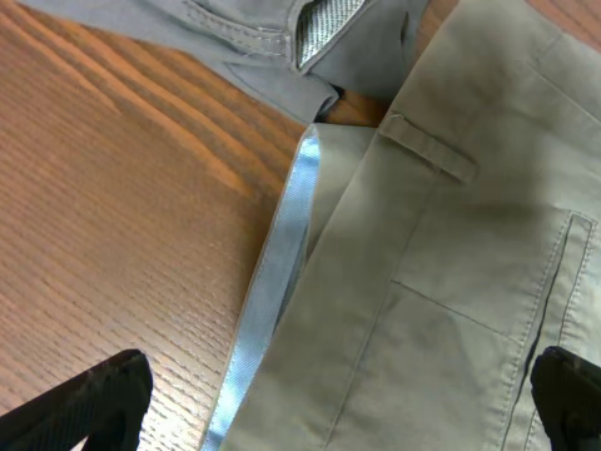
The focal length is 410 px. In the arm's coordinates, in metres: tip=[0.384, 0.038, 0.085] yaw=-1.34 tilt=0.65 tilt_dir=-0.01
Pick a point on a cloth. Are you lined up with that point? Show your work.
Cloth: at (534, 227)
Where the gripper would land if lowered vertically: (307, 337)
Gap right in the picture ≈ 0.114 m
Gap up in the picture ≈ 0.052 m
Picture right, in the arm's axes = (cos(yaw), sin(yaw)) = (cos(-1.34), sin(-1.34)) = (0.229, -0.973)
Picture up, in the arm's axes = (-sin(yaw), cos(yaw)) = (0.973, 0.229)
Move = gap right × picture right + gap up × picture up = 0.114 × (0.229, -0.973) + 0.052 × (0.973, 0.229) = (0.077, -0.099) m
Target = tip + move = (0.384, 0.038) + (0.077, -0.099) = (0.461, -0.061) m
Length of the move = √(0.077² + (-0.099)²) = 0.125 m
Lined up (within 0.02 m)? 0.125 ≥ 0.02, so no
